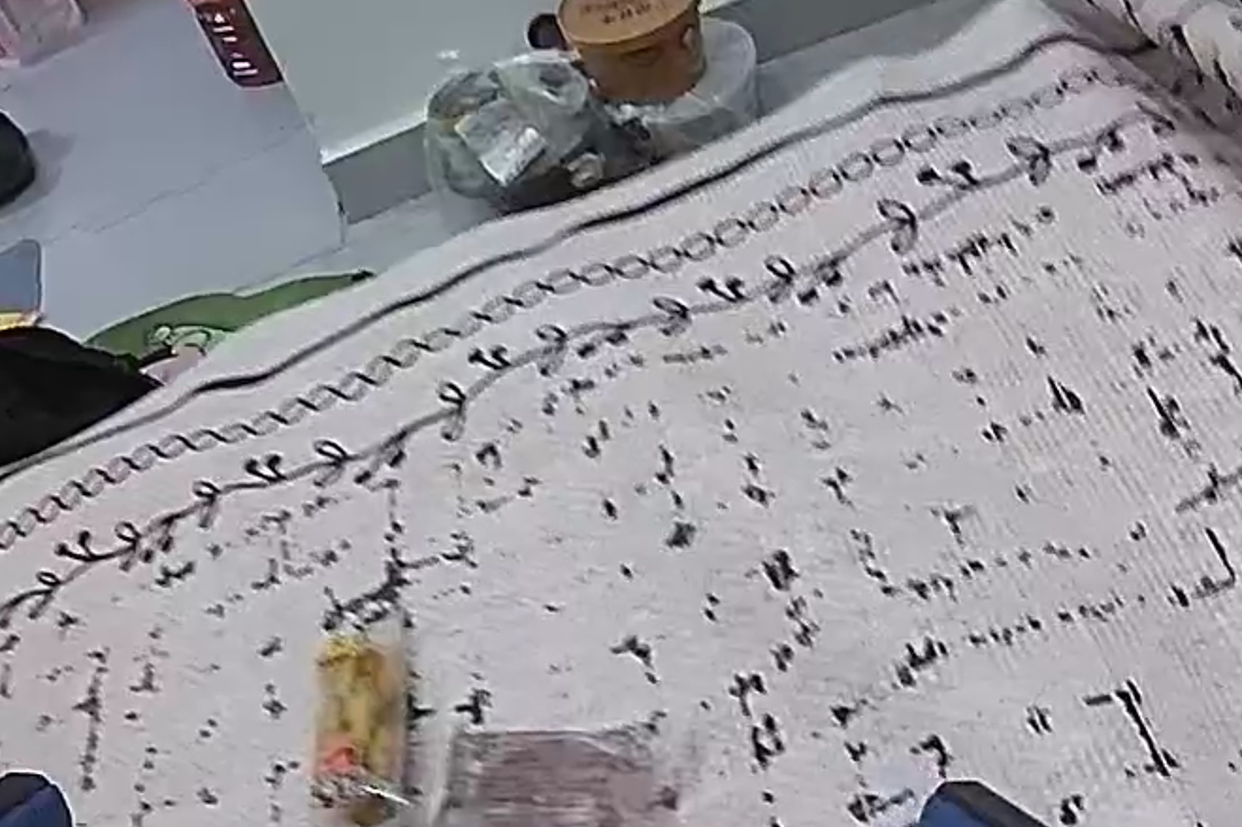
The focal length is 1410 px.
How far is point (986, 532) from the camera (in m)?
0.286
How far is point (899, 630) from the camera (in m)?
0.277
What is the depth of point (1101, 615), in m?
0.259
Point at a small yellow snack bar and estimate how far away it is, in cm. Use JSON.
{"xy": [360, 752], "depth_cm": 30.2}
